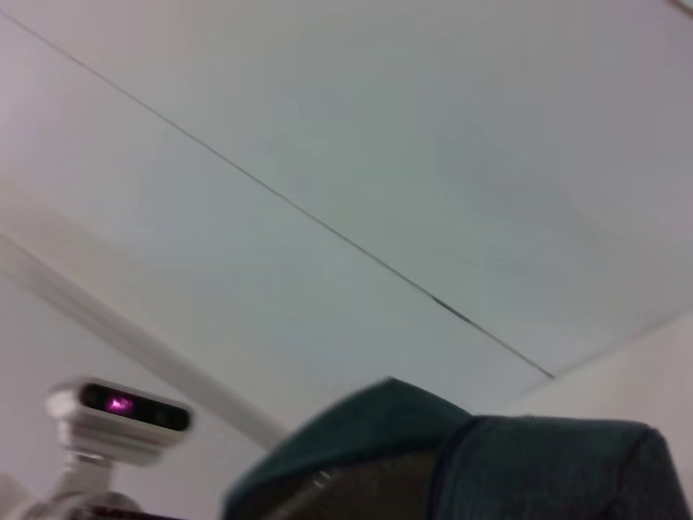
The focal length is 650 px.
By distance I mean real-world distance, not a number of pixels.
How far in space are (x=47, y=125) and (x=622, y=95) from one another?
609mm

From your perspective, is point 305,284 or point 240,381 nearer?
point 305,284

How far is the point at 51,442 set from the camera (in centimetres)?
120.1

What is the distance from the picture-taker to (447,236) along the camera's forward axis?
1.836ft

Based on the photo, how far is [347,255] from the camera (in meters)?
0.656

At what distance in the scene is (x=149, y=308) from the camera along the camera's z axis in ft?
3.391

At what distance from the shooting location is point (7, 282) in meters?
1.216

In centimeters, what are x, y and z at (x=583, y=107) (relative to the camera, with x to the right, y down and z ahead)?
(14.3, -9.6, 41.2)

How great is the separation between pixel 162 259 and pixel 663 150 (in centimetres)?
64.1

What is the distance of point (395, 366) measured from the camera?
0.778m

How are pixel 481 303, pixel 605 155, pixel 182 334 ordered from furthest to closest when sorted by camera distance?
pixel 182 334 > pixel 481 303 > pixel 605 155

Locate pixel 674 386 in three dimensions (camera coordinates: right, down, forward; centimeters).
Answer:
(26.2, 10.1, 54.2)

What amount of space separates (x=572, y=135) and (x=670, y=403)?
261 mm

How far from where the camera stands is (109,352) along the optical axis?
1219mm

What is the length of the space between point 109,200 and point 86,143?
9.8 cm

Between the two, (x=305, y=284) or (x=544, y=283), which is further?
(x=305, y=284)

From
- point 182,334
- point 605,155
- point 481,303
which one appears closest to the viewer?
point 605,155

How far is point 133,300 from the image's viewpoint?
1.043 metres

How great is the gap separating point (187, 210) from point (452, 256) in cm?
32.0

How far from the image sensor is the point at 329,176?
57.3cm

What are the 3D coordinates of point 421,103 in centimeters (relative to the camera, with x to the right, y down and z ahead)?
(4.8, -11.3, 46.6)

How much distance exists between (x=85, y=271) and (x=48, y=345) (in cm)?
25.6

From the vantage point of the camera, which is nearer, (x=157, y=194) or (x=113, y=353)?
(x=157, y=194)
